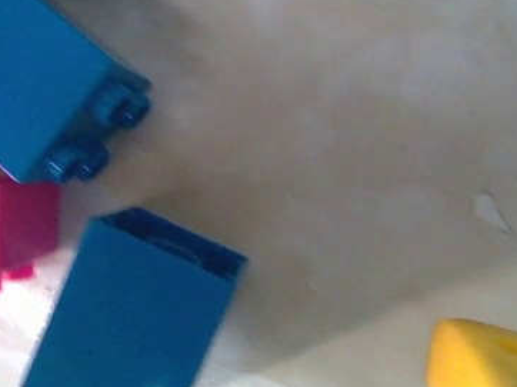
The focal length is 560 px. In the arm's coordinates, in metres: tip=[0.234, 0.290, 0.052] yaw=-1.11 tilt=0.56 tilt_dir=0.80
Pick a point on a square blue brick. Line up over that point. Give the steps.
Square blue brick: pixel (14, 76)
Going straight down, the gripper lands at: (208, 328)
Gap right in the image ≈ -0.039 m
Gap up in the image ≈ 0.049 m
Image right, in the arm's axes = (cos(yaw), sin(yaw)) = (cos(-1.11), sin(-1.11)) = (0.445, -0.896)
Image up, in the arm's axes = (-sin(yaw), cos(yaw)) = (0.896, 0.445)
Move = gap right * image right + gap up * image up = -0.039 * (0.445, -0.896) + 0.049 * (0.896, 0.445) = (0.027, 0.057) m
New position = tip + move = (0.234, 0.290) + (0.027, 0.057) = (0.261, 0.347) m
Length of the move = sqrt(0.027^2 + 0.057^2) = 0.063 m
Already lined up (within 0.02 m)? 0.063 >= 0.02, so no
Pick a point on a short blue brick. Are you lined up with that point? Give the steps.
Short blue brick: pixel (149, 290)
Going straight down, the gripper lands at: (208, 328)
Gap right in the image ≈ -0.011 m
Gap up in the image ≈ 0.007 m
Image right, in the arm's axes = (cos(yaw), sin(yaw)) = (cos(-1.11), sin(-1.11)) = (0.445, -0.896)
Image up, in the arm's axes = (-sin(yaw), cos(yaw)) = (0.896, 0.445)
Move = gap right * image right + gap up * image up = -0.011 * (0.445, -0.896) + 0.007 * (0.896, 0.445) = (0.001, 0.013) m
New position = tip + move = (0.234, 0.290) + (0.001, 0.013) = (0.235, 0.303) m
Length of the move = sqrt(0.001^2 + 0.013^2) = 0.013 m
Lined up (within 0.02 m)? 0.013 < 0.02, so yes
